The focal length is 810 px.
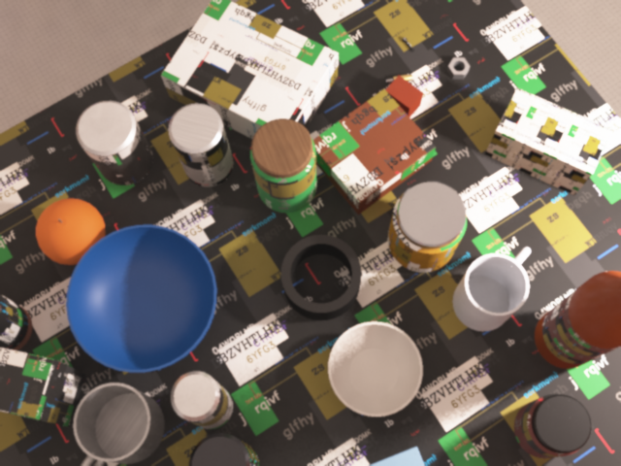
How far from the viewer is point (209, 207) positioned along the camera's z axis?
1078mm

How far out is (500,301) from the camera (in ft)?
3.371

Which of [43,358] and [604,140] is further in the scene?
[604,140]

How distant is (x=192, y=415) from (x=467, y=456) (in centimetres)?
34.1

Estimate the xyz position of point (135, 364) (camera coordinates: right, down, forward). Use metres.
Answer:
(-0.212, 0.159, 0.985)

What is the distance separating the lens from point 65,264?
3.471 ft

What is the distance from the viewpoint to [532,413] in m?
0.913

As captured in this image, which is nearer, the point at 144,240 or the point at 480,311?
the point at 480,311

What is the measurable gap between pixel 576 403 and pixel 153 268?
0.538m

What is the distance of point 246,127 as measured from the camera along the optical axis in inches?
42.36

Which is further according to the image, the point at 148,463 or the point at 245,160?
the point at 245,160

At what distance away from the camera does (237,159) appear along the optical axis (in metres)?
1.097

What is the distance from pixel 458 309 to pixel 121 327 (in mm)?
423

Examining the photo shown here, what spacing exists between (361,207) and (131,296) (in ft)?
1.037

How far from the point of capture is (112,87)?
1.134 metres

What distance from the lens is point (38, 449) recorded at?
0.988 meters

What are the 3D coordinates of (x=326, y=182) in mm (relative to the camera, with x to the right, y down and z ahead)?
(21, -68, 1085)
